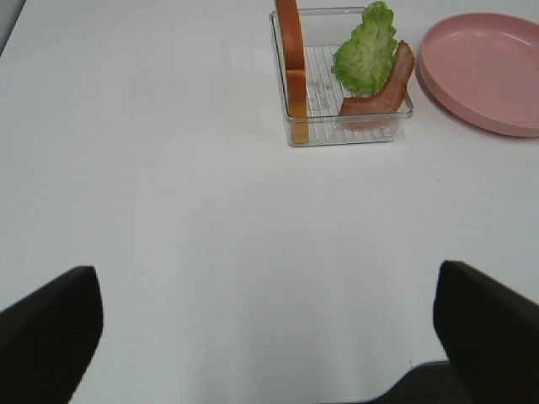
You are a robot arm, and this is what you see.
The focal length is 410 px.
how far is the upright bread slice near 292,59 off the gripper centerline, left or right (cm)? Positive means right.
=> 2.7
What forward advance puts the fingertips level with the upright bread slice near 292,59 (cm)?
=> 29.3
